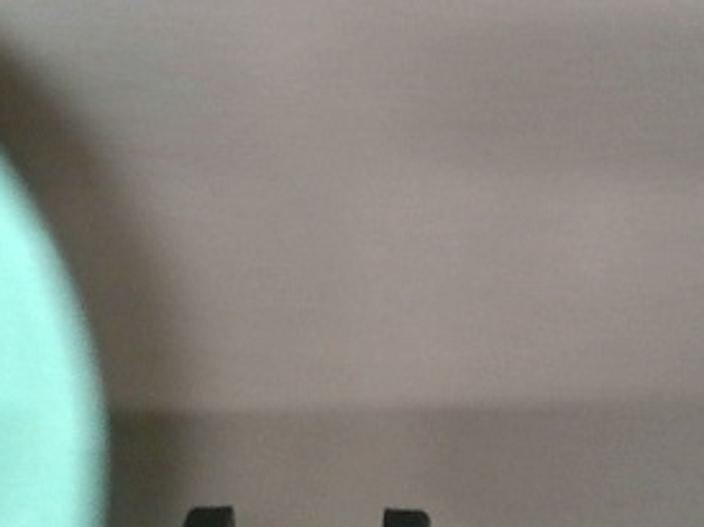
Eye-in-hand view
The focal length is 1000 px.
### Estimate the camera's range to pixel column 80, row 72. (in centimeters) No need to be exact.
Approximately 20 centimetres

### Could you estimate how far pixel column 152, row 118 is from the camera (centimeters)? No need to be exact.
Approximately 20 centimetres

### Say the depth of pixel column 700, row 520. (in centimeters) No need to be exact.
Approximately 22 centimetres

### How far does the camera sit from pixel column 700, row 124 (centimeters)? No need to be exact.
Approximately 19 centimetres

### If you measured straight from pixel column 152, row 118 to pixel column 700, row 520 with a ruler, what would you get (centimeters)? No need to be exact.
Approximately 14 centimetres

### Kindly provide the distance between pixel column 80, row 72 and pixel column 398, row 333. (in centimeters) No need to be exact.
Approximately 8 centimetres

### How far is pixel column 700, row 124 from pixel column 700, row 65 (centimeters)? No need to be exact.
Approximately 1 centimetre

